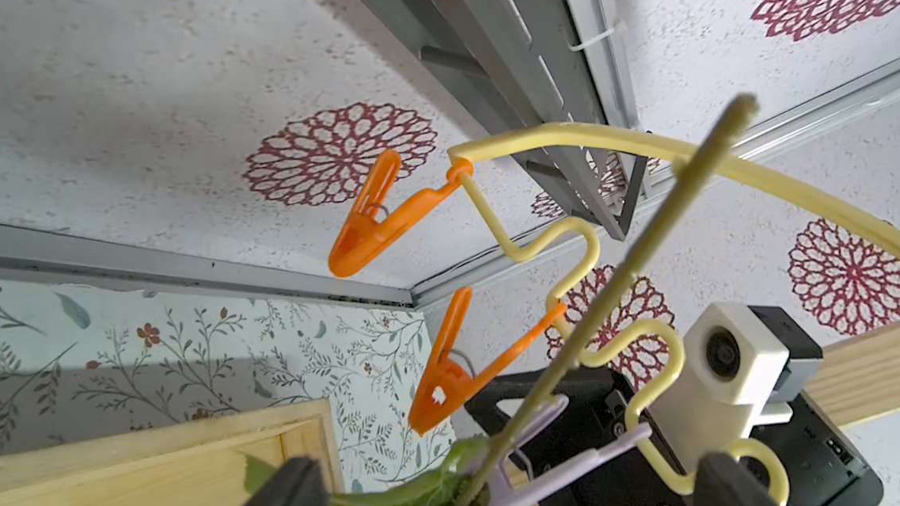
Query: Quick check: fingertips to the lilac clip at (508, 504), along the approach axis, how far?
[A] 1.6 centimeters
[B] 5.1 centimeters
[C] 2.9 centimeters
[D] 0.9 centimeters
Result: B
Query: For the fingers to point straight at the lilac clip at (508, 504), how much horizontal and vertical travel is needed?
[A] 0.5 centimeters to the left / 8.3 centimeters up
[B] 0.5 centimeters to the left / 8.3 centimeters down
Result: B
